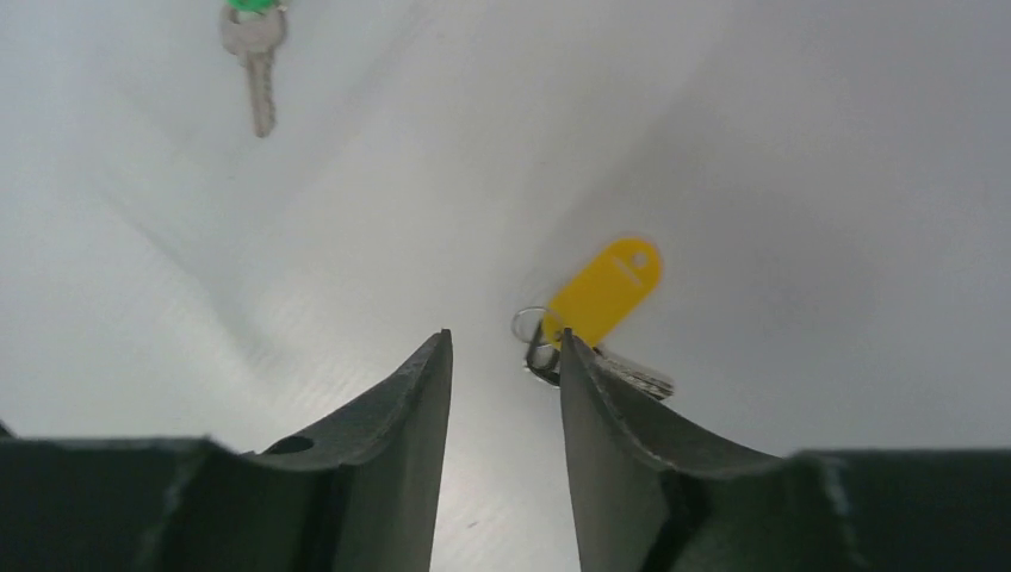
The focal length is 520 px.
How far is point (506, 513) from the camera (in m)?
0.19
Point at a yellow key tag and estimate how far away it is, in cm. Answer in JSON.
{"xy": [599, 298], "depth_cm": 18.5}
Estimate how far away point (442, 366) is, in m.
0.12
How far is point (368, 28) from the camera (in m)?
0.19
